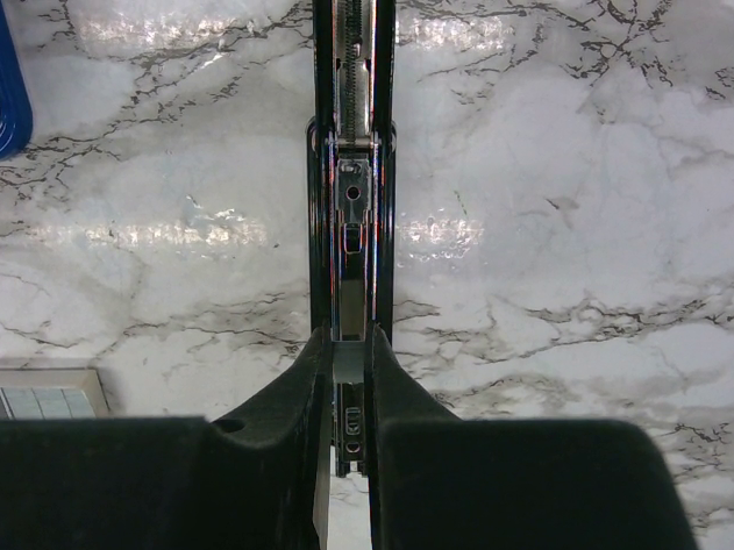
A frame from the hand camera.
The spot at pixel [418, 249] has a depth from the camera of 0.188 m.
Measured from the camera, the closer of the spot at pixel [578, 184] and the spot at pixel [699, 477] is the spot at pixel [578, 184].
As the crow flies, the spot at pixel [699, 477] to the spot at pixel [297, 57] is 0.301 m.
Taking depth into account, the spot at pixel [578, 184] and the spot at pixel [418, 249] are 0.068 m apart.
